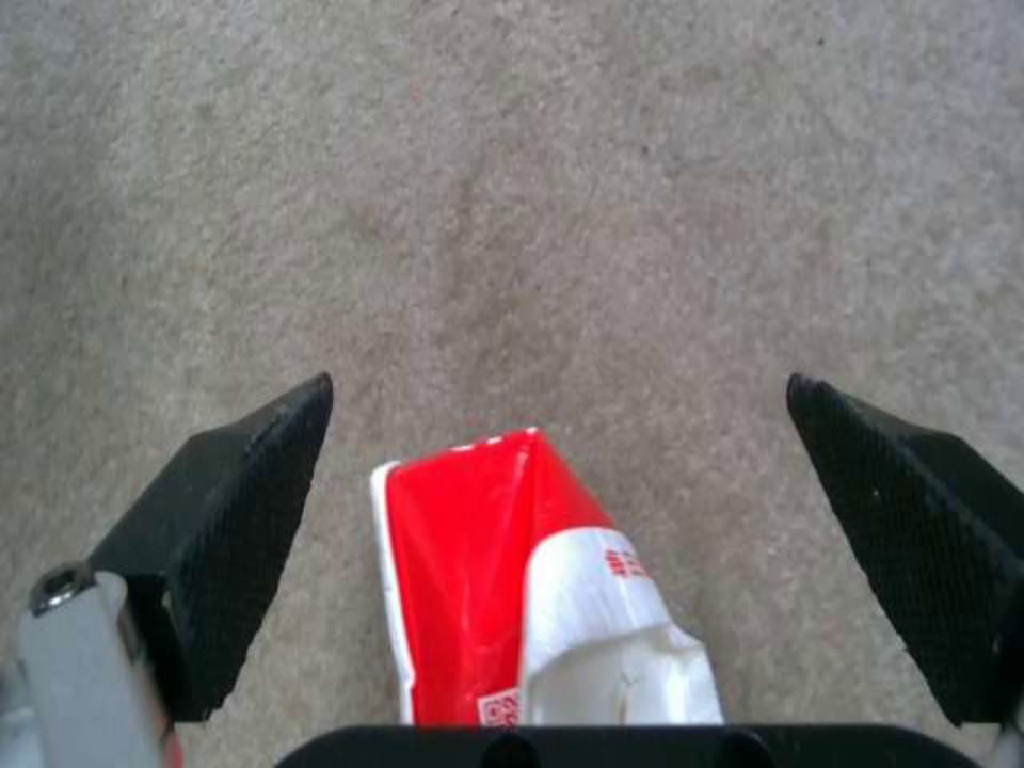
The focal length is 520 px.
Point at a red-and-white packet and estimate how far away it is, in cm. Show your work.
Position in the image: (475, 601)
Edge pixels: (386, 606), (647, 573)
Apparent size = √((647 − 386)² + (606 − 573)²) = 263 px
Actual size ≈ 8.2 cm
Depth = focal length × actual size ÷ apparent size = 520 × 8.2 ÷ 263 = 16.2 cm
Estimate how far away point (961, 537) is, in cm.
7.5
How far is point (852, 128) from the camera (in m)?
0.226
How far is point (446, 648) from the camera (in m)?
0.157
